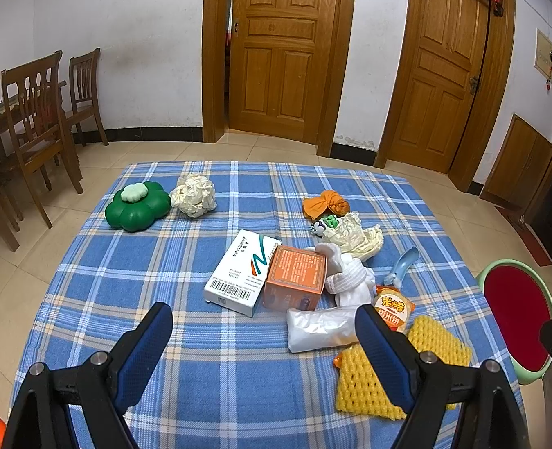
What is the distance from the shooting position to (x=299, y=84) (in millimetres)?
1737

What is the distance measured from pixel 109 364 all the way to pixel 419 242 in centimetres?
37.5

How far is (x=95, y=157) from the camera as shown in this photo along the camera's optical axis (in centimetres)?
167.3

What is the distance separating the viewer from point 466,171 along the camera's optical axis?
68.01 inches

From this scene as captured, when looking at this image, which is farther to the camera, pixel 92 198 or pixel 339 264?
pixel 92 198

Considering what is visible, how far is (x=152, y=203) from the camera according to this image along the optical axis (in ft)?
0.990

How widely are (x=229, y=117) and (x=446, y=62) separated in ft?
6.424

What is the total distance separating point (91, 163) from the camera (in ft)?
5.288

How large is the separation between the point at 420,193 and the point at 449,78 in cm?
106.8

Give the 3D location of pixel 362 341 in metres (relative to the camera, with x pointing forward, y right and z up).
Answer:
(0.097, 0.039, -0.051)

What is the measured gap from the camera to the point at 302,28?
4.737 ft

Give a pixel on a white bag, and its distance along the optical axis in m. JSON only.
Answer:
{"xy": [319, 327], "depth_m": 0.187}

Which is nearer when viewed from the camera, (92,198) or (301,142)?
(92,198)

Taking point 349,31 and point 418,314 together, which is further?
point 349,31

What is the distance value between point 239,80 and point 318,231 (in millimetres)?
1970

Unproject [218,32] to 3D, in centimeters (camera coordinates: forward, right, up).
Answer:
(137.5, -38.9, 137.8)

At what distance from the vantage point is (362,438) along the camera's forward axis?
0.446ft

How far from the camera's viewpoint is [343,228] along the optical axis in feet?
0.850
